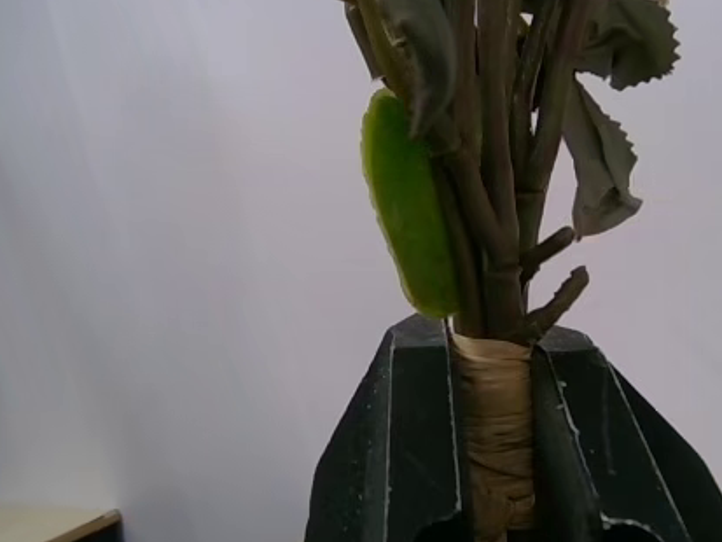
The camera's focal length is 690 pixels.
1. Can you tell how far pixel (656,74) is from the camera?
8.9 cm.
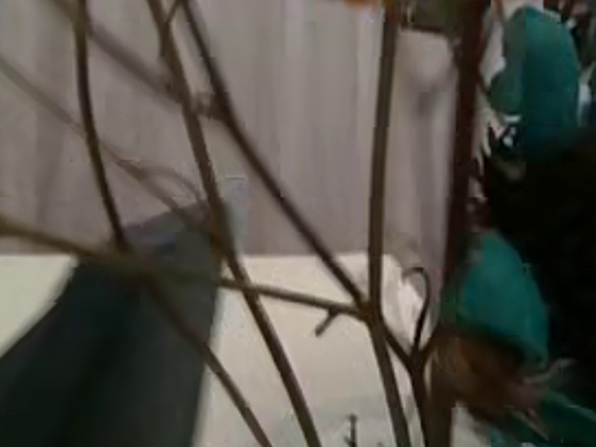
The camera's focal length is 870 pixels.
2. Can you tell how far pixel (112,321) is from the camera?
7.5 cm.
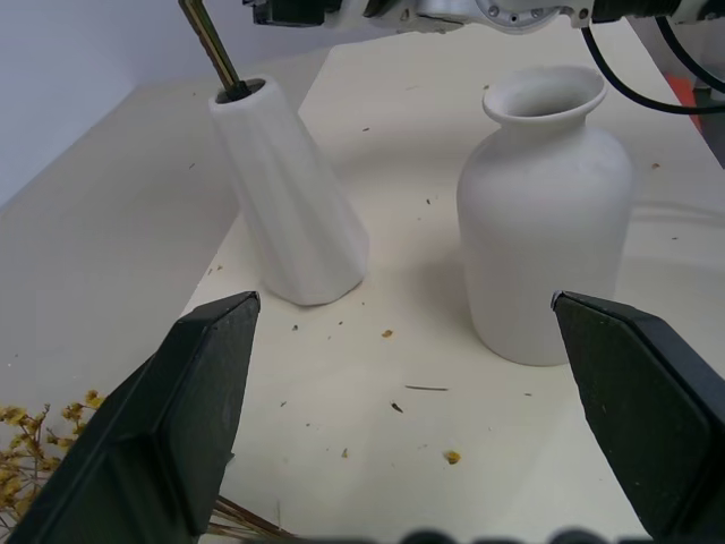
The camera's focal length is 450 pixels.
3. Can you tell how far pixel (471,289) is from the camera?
23.5 cm.
